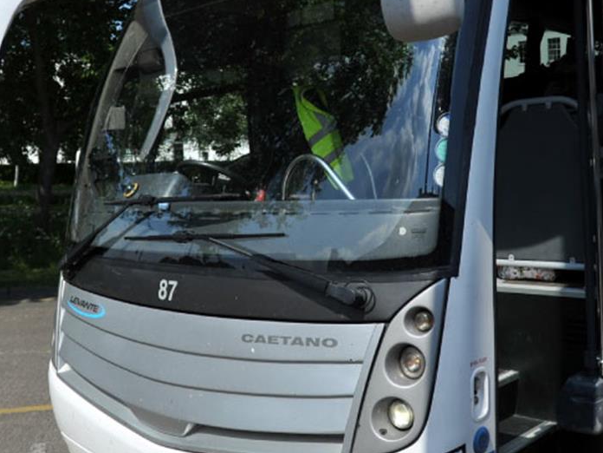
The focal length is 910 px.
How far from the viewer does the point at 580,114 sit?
346 cm

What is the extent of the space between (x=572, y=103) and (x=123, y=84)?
2.01 m

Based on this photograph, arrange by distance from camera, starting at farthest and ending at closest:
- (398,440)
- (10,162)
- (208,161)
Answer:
(10,162), (208,161), (398,440)

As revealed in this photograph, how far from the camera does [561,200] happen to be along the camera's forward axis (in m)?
3.75

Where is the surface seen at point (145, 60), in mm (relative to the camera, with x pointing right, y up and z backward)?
(-691, 742, -4153)

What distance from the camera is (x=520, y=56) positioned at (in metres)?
3.95

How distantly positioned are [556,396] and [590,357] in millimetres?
362

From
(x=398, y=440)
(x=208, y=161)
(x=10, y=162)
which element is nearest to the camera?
(x=398, y=440)

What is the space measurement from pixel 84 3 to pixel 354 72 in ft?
38.9

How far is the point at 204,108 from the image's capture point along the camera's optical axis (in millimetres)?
3834

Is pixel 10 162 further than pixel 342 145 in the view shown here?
Yes

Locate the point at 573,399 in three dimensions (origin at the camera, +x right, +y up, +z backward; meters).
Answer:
(1.04, -0.66, -3.41)

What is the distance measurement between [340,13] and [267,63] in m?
0.39

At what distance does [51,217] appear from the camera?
51.2ft

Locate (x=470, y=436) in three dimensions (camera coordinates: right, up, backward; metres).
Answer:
(0.55, -0.69, -2.95)

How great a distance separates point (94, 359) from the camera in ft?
12.4

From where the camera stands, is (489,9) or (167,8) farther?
(167,8)

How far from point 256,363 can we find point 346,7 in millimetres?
1339

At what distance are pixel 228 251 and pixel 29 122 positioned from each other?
15.5m

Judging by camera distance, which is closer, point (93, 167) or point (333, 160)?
point (333, 160)

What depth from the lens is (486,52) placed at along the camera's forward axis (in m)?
3.05

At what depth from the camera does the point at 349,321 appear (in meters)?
2.91

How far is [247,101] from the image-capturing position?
364 cm
